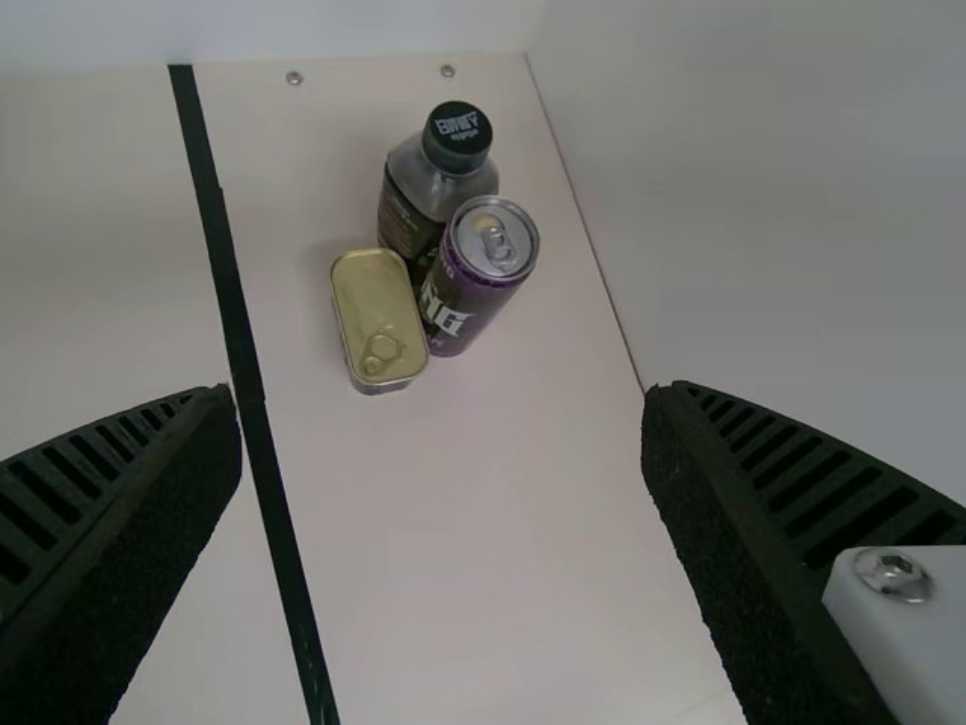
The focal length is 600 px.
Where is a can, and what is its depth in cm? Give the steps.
Location: (491, 240)
Edges: (440, 251), (505, 304)
Span in pixels = √((505 - 440)² + (304 - 251)²) = 84 px
Real span ≈ 5.3 cm
Depth = focal length × real span / span in pixels = 600 × 5.3 / 84 = 37.9 cm
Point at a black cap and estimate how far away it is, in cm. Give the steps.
Location: (458, 135)
Edges: (457, 101), (457, 172)
Span in pixels = 172 - 101 = 71 px
Real span ≈ 4.2 cm
Depth = focal length × real span / span in pixels = 600 × 4.2 / 71 = 35.5 cm
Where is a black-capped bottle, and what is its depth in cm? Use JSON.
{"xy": [438, 169], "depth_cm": 35.6}
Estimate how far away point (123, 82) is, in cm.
47.0
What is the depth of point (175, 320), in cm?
43.0
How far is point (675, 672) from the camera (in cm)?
45.3
